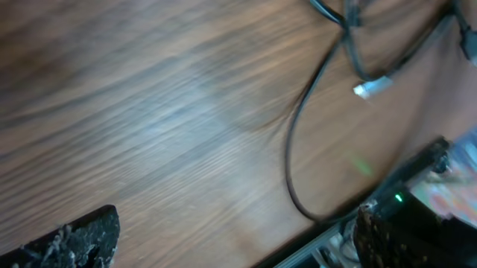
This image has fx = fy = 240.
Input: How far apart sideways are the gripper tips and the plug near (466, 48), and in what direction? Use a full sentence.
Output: Measured sideways from the fingers, the position of the plug near (466, 48) is 247 mm to the right.
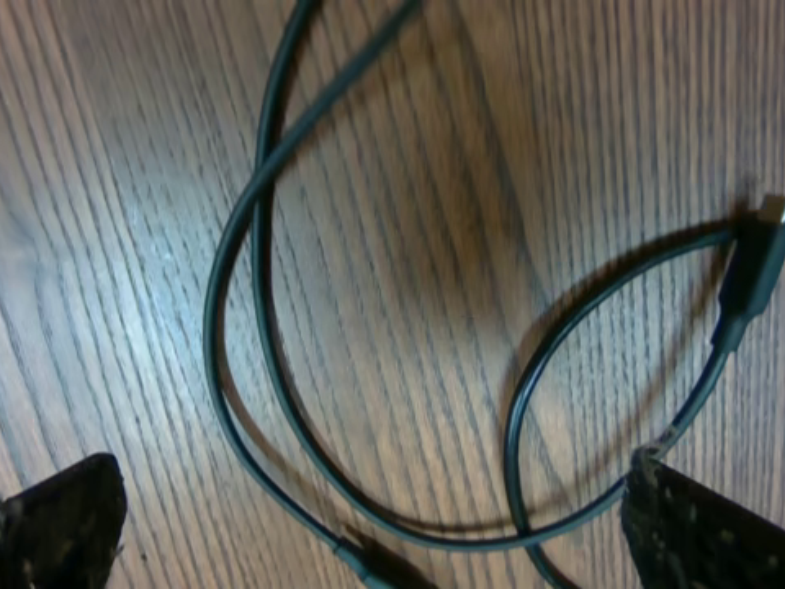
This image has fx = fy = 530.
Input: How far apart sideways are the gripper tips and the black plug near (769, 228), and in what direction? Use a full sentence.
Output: Measured sideways from the fingers, the position of the black plug near (769, 228) is 102 mm to the right.
